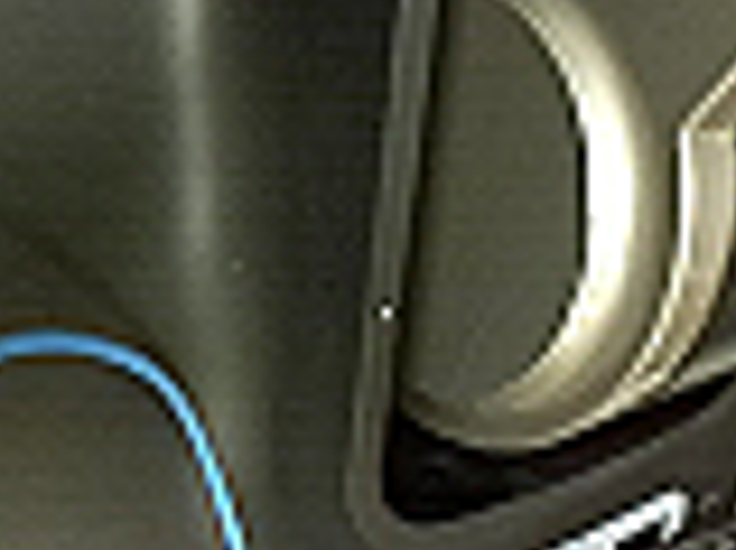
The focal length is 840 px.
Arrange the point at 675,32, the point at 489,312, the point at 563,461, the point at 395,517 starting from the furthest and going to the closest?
the point at 563,461
the point at 395,517
the point at 489,312
the point at 675,32

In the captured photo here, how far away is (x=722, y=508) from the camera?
411mm

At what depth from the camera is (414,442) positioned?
278 mm

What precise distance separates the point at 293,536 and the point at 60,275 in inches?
4.07

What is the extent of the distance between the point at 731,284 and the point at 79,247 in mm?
140

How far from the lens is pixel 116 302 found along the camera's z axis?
0.19 metres

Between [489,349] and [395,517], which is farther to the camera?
[395,517]

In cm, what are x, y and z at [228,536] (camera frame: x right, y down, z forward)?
(-3.8, 7.2, 22.4)

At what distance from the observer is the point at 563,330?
0.569 feet

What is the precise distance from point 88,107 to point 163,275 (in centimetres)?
4.3

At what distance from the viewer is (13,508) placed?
0.604ft

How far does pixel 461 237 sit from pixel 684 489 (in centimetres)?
25.5

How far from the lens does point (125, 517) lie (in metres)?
0.20

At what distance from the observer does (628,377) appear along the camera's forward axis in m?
0.17

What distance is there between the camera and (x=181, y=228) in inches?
7.84

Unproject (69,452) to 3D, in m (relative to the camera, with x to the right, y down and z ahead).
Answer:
(-0.071, 0.042, 0.191)

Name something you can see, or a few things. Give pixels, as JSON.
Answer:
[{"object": "blue cable", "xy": [125, 368]}]

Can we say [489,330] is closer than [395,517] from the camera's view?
Yes
